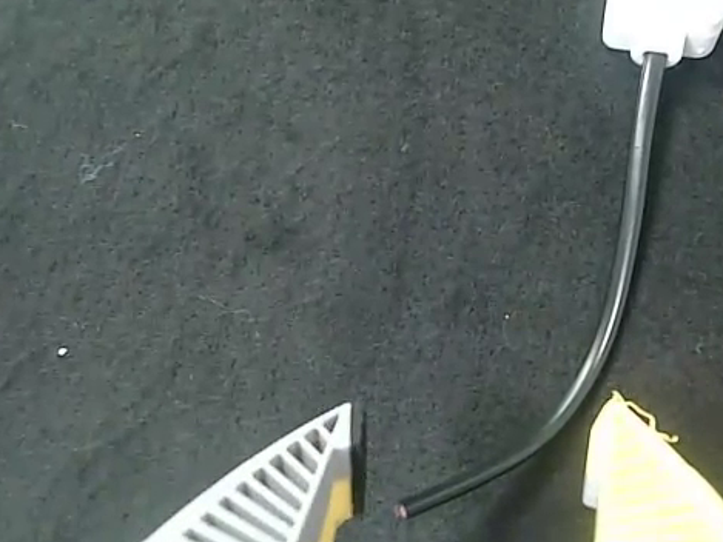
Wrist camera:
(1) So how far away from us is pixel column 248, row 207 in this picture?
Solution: Close to 18.7 cm.
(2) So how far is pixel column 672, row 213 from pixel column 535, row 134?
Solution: 3.8 cm or so.
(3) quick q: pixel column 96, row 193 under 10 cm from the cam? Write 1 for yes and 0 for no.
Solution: 0
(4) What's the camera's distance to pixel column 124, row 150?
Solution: Estimated at 20.0 cm.
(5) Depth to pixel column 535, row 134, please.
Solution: It's roughly 17.6 cm from the lens.
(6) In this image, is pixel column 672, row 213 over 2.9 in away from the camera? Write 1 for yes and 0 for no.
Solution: 1
